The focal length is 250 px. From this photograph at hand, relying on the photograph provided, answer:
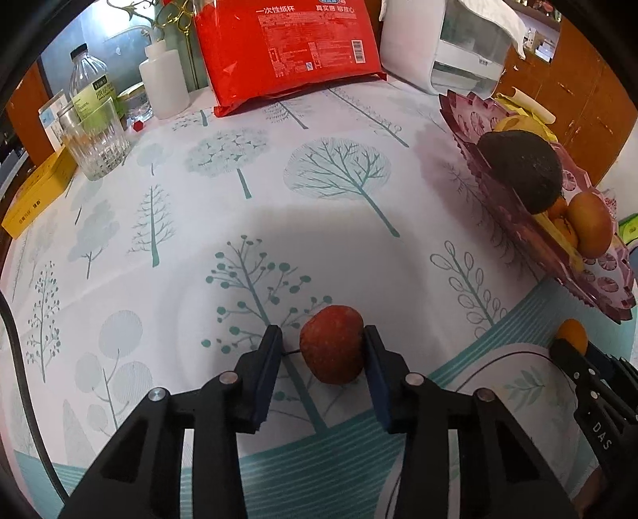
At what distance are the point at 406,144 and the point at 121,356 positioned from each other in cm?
31.1

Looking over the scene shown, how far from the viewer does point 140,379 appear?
0.109 metres

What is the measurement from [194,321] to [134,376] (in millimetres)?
57

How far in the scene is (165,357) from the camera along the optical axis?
0.387 feet

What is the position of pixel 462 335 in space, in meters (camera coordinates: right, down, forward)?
(0.091, 0.041, 0.130)

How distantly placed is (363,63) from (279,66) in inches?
5.90

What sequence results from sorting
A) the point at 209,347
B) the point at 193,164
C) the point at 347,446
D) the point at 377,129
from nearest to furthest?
the point at 347,446 → the point at 209,347 → the point at 193,164 → the point at 377,129

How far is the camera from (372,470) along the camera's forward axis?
0.094 m

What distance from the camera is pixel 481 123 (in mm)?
193

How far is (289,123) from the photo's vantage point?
0.767 ft

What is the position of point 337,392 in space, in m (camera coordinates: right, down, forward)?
(0.010, 0.063, 0.115)

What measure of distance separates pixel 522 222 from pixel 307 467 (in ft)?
0.568

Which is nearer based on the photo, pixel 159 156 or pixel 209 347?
pixel 209 347

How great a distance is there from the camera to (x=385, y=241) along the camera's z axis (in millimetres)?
161

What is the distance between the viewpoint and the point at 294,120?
0.237 meters

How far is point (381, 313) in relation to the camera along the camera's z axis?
137mm

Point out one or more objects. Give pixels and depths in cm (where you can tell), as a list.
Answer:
- small red fruit [333, 343]: 9.7 cm
- yellow box [38, 192]
- white appliance [447, 44]
- glass [95, 143]

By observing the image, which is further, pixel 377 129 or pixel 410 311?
pixel 377 129
